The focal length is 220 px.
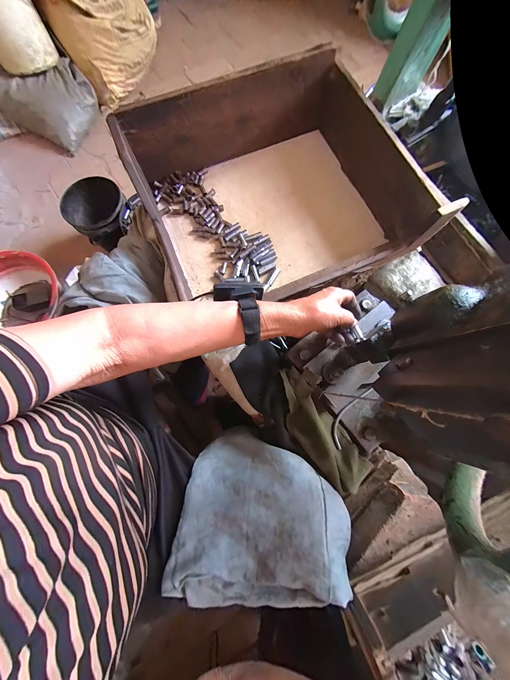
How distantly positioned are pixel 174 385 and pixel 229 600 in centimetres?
67.6

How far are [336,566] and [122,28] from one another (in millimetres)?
1985

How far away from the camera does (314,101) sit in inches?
18.23

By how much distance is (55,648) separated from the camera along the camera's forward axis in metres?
0.151

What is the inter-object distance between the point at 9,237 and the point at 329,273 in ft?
4.392

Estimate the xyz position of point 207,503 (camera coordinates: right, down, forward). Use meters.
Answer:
(-0.073, 0.253, 0.335)

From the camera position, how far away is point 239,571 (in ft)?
1.000

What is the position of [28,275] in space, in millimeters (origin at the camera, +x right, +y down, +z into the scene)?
(-837, -237, 800)

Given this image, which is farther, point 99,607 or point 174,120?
point 174,120

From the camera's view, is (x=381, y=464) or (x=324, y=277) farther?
(x=381, y=464)

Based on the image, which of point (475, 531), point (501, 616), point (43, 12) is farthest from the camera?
point (43, 12)

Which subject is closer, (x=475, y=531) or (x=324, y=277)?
(x=475, y=531)

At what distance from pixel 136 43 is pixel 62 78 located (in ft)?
1.250

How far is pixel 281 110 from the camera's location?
0.462 metres

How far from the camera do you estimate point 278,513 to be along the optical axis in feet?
1.042

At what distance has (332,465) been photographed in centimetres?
34.8

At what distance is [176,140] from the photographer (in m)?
0.437

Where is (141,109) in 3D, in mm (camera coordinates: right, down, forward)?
(-190, -388, 364)

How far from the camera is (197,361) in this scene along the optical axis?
939mm

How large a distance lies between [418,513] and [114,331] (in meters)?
0.553

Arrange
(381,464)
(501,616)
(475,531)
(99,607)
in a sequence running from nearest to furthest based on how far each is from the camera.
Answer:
(501,616), (99,607), (475,531), (381,464)

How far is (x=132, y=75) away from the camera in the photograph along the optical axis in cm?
106.0

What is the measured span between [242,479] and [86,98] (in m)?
1.681
